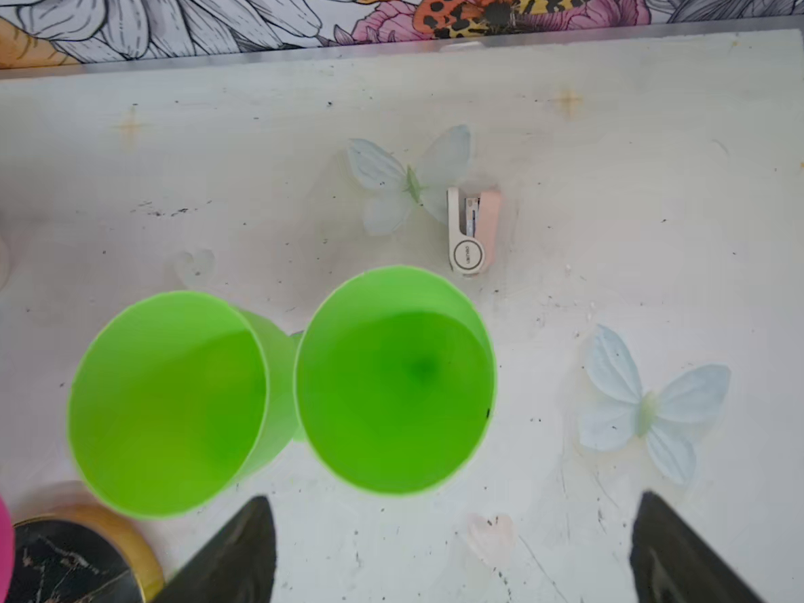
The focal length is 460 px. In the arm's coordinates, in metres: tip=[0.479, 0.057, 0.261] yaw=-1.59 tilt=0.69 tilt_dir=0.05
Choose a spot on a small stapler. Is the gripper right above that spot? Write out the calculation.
Small stapler: at (473, 211)
Going straight down, the gripper lands at: (462, 448)
Gap right in the picture ≈ 0.005 m
Gap up in the picture ≈ 0.136 m
Picture right, in the arm's axes = (cos(yaw), sin(yaw)) = (cos(-1.59), sin(-1.59)) = (-0.019, -1.000)
Picture up, in the arm's axes = (-sin(yaw), cos(yaw)) = (1.000, -0.019)
Move = gap right * picture right + gap up * picture up = 0.005 * (-0.019, -1.000) + 0.136 * (1.000, -0.019) = (0.136, -0.008) m
Target = tip + move = (0.479, 0.057) + (0.136, -0.008) = (0.615, 0.049) m
Distance to move = sqrt(0.136^2 + (-0.008)^2) = 0.136 m
Lined up (within 0.02 m)? 0.136 >= 0.02, so no
